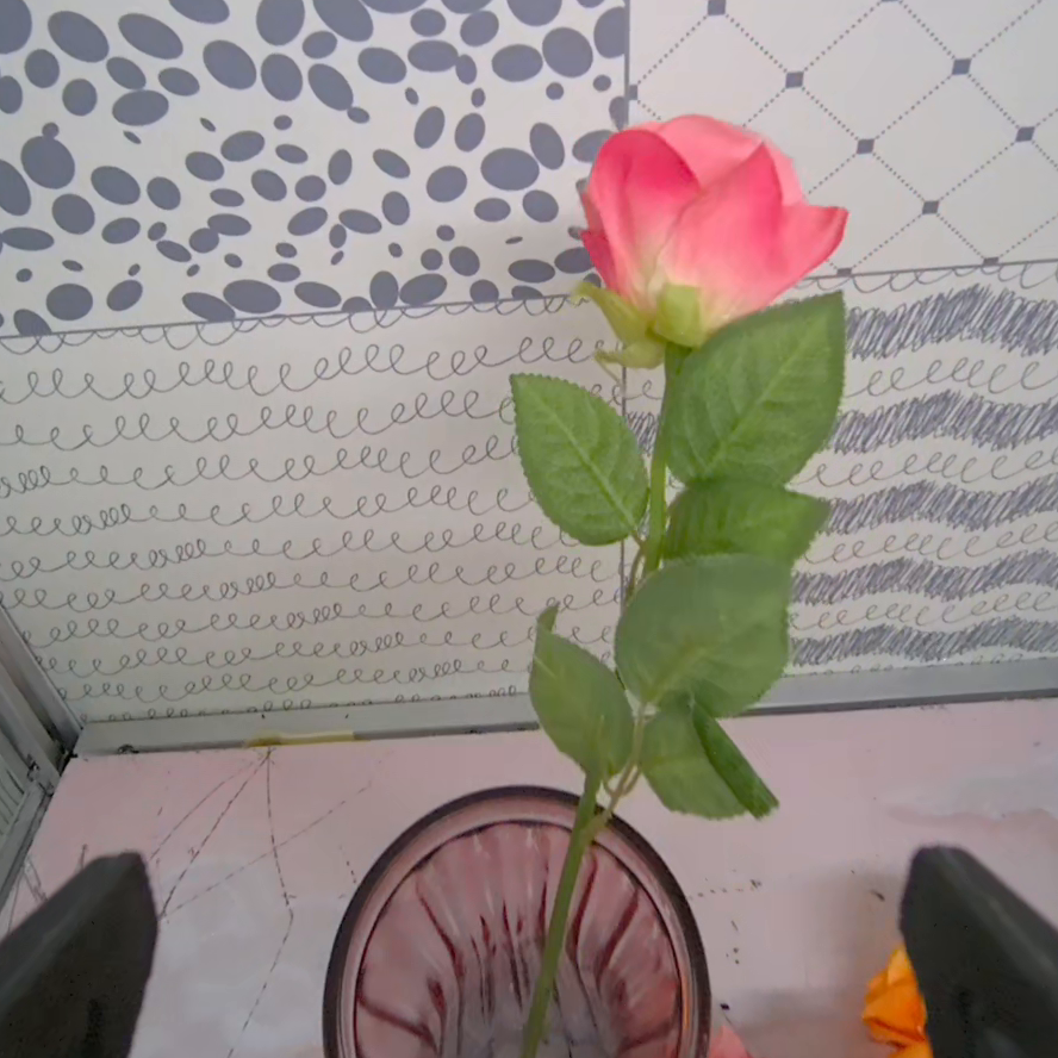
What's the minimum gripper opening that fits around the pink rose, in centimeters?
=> 5.6 centimetres
